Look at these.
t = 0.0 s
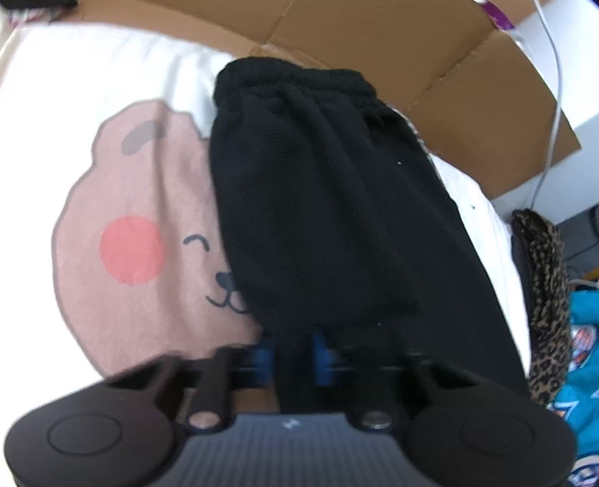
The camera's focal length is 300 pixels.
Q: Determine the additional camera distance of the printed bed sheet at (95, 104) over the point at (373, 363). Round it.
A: 0.07 m
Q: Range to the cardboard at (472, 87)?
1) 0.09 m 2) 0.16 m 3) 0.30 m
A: 3
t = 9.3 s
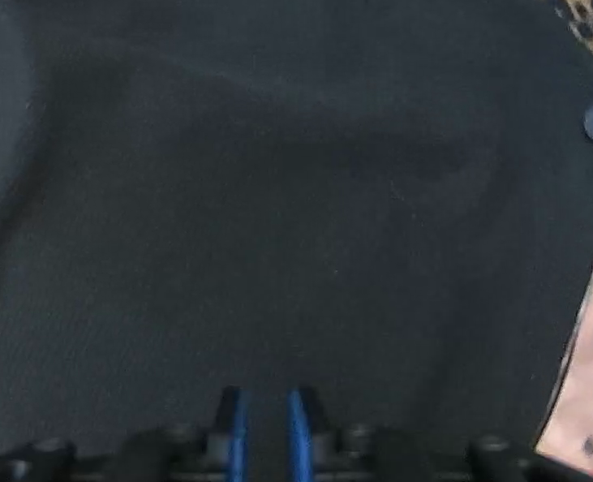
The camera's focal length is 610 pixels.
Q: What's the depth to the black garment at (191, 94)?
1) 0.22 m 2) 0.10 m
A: 1
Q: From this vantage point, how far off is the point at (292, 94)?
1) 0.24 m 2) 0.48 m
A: 1
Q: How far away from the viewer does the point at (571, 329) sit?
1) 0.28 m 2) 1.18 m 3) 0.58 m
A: 1
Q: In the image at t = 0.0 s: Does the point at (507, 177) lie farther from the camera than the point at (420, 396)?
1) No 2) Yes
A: 2
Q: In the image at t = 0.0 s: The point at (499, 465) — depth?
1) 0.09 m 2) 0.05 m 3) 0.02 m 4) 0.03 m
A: 4
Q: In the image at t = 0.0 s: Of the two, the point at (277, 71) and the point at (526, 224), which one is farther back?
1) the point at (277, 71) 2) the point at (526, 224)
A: 2
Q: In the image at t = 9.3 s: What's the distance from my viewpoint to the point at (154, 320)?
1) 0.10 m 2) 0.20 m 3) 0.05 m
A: 2
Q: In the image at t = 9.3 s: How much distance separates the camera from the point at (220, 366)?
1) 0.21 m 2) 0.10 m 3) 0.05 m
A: 1
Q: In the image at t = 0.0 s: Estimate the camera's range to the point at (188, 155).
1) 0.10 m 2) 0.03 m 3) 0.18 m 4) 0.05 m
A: 3
